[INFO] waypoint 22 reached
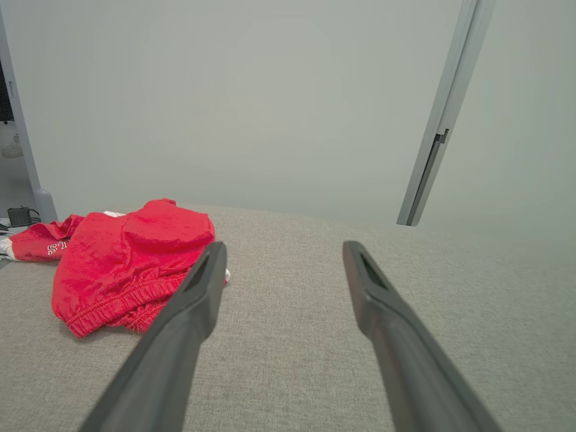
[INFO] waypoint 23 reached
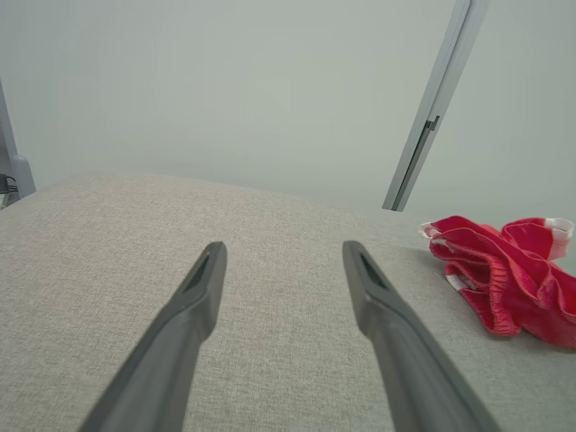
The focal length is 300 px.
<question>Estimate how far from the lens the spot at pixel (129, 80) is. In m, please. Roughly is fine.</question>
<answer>approximately 0.66 m</answer>
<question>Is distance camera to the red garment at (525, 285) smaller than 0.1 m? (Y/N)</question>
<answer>N</answer>
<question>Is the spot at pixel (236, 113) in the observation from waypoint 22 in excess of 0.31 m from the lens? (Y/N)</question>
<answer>Y</answer>
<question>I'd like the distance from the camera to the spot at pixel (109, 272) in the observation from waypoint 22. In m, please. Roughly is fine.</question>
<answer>approximately 0.27 m</answer>
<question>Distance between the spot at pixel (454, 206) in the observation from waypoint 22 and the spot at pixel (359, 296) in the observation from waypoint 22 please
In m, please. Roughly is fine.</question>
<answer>approximately 0.82 m</answer>
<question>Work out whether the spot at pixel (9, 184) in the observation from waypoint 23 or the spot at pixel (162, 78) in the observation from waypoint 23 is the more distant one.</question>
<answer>the spot at pixel (9, 184) in the observation from waypoint 23</answer>
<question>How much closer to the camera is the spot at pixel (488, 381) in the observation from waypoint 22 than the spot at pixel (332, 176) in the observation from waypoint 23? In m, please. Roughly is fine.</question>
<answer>0.53 m</answer>
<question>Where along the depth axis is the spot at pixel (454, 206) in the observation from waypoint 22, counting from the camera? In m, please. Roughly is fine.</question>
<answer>approximately 0.78 m</answer>
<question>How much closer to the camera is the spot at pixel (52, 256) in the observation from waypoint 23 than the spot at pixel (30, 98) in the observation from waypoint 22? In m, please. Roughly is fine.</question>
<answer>0.42 m</answer>
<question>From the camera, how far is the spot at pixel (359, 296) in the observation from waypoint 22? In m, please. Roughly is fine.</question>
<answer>approximately 0.09 m</answer>
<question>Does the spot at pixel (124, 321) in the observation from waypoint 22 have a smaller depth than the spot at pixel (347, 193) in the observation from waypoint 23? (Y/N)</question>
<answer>Y</answer>
